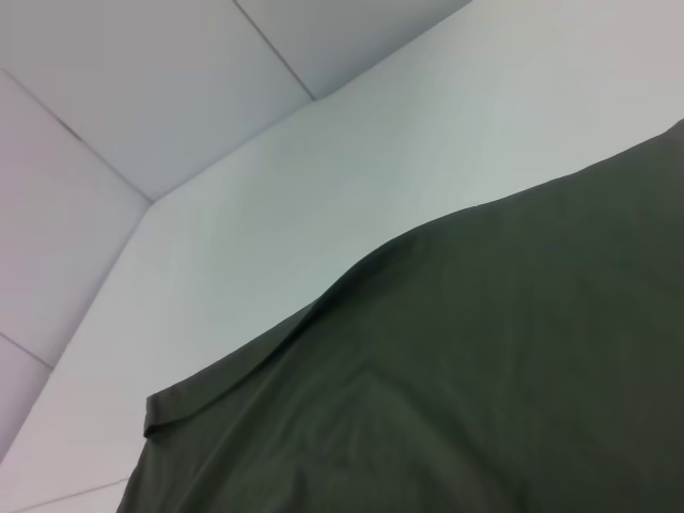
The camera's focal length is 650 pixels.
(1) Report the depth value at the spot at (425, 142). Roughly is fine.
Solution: 65 cm
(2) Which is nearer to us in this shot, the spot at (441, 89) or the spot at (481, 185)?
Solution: the spot at (481, 185)
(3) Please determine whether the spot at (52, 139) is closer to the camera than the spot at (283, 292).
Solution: no
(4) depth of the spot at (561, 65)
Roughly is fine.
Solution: 58 cm
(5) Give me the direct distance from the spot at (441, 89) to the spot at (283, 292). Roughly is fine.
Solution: 28 cm
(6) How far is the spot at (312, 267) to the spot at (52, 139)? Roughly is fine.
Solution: 64 cm
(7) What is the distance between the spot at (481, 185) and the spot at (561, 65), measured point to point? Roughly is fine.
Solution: 14 cm
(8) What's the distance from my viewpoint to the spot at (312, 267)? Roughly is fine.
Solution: 63 cm
